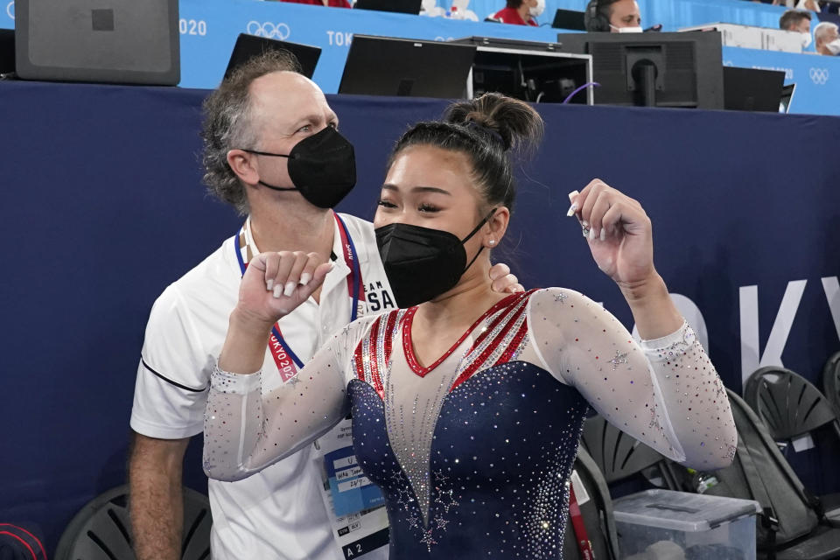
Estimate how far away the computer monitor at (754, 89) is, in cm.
573.0
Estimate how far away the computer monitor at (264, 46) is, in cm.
364.3
